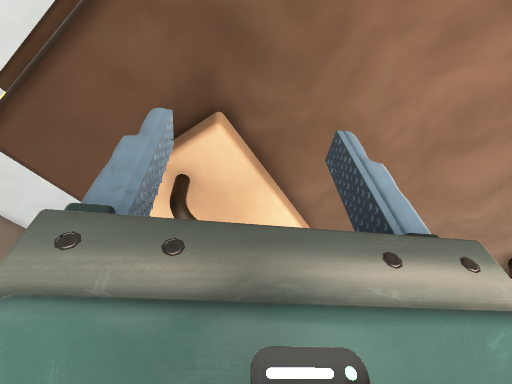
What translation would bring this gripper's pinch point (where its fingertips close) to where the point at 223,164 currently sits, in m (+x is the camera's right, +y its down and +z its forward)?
(-0.020, 0.012, 0.032)

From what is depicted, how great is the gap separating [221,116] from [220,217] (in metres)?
0.077

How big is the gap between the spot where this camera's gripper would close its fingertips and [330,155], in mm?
42

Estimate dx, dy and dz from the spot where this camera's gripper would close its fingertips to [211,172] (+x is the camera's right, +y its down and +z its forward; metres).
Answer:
(-0.029, 0.016, 0.036)

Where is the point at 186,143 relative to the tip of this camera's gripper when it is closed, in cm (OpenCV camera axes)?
(-4.2, -0.1, 2.3)

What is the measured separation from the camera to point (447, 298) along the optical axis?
0.060 m

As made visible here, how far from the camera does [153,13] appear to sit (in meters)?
0.146

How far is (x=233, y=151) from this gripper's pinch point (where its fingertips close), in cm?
3.0

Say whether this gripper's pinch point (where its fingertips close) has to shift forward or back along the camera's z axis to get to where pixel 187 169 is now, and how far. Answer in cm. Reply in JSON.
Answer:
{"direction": "forward", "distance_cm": 3.4}

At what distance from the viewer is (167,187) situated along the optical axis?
0.192 meters

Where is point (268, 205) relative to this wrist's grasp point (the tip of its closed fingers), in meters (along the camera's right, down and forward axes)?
(0.010, 0.039, 0.058)

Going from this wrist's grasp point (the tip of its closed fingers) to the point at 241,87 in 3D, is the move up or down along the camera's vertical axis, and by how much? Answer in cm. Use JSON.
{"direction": "up", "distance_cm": 3.5}

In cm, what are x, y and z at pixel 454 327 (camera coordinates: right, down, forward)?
(3.8, 2.6, 5.4)

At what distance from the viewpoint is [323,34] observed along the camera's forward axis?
0.512ft

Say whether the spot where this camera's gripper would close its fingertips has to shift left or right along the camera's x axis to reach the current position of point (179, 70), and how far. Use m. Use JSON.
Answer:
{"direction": "left", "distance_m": 0.044}

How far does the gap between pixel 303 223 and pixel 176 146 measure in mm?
122

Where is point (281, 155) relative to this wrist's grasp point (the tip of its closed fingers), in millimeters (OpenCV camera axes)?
(19, 3, 56)

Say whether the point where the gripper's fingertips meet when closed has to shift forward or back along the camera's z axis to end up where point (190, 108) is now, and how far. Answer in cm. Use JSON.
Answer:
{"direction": "forward", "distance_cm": 3.0}

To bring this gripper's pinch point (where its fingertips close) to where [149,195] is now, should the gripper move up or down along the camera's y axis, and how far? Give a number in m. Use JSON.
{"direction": "down", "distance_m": 0.031}

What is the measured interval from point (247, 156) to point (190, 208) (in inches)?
2.34
